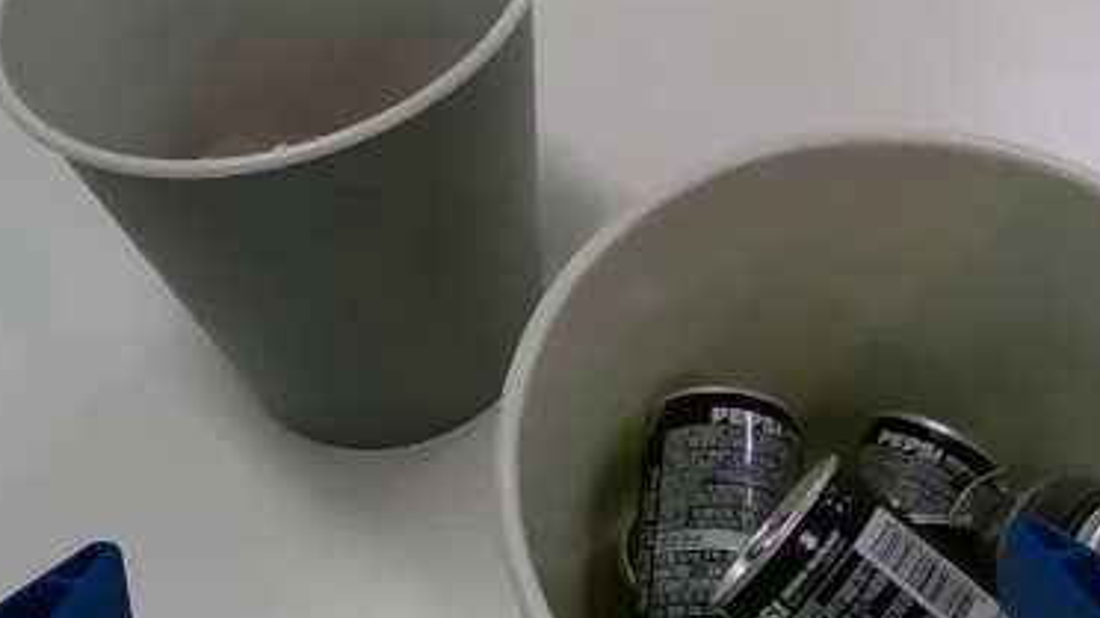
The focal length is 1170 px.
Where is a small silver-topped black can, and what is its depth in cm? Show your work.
Pixel: (909, 459)
Edges: (869, 422), (959, 495)
Span in pixels = sqrt((959 - 869)**2 + (495 - 422)**2) = 116 px
Actual span ~ 4.1 cm
Distance = focal length * actual span / span in pixels = 1170 * 4.1 / 116 = 41.4 cm
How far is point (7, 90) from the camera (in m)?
0.394
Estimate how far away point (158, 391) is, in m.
0.586
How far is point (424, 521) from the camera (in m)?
0.529
